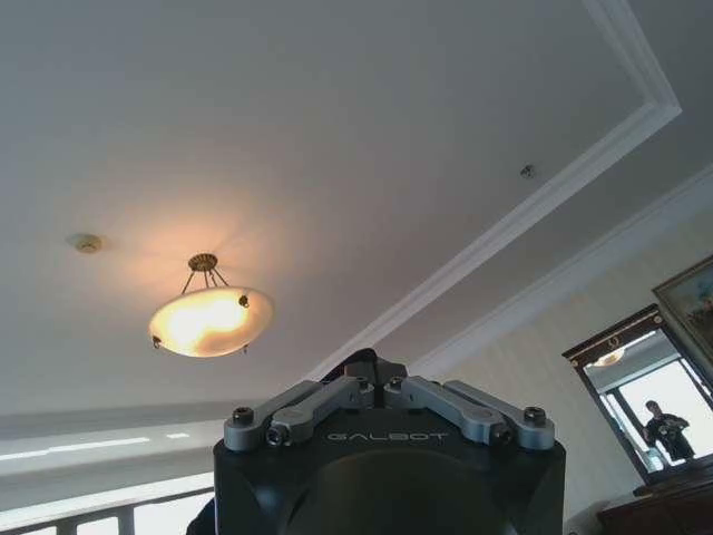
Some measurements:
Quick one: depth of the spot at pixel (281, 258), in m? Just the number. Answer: 2.44
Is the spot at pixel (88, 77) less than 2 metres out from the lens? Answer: Yep
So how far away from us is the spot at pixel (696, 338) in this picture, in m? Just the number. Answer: 2.89
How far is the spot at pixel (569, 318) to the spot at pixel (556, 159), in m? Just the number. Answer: 1.53
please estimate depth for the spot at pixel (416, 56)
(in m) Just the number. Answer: 1.65
